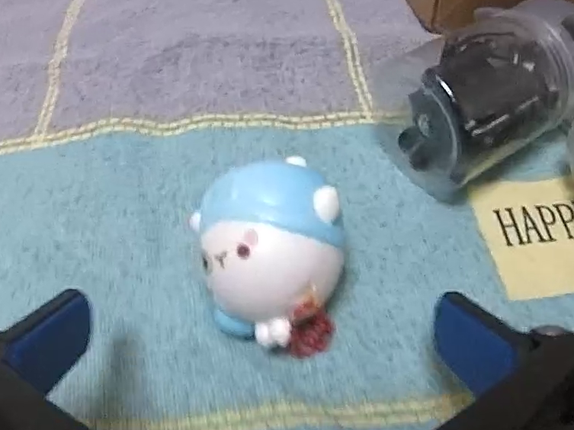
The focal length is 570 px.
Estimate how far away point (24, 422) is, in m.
0.067
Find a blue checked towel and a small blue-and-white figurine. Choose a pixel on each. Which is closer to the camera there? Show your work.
Blue checked towel: pixel (135, 16), depth: about 29.7 cm
Small blue-and-white figurine: pixel (267, 255), depth: about 15.1 cm
Compare the depths: 15.1 < 29.7
Closer to the camera: small blue-and-white figurine
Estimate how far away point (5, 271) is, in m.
0.192
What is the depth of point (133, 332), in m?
0.176
